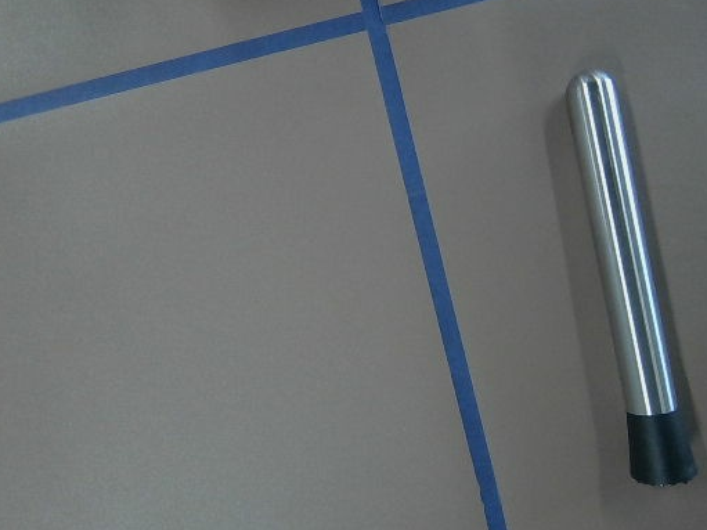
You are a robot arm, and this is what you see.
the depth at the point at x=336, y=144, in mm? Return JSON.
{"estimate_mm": 338}

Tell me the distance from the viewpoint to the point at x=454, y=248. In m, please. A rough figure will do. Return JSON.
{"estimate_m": 0.34}

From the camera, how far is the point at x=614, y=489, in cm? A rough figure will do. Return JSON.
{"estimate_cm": 34}

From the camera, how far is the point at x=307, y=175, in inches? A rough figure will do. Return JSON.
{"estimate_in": 13}

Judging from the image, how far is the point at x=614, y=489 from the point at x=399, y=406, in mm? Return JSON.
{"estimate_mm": 124}

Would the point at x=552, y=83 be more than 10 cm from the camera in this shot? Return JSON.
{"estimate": true}

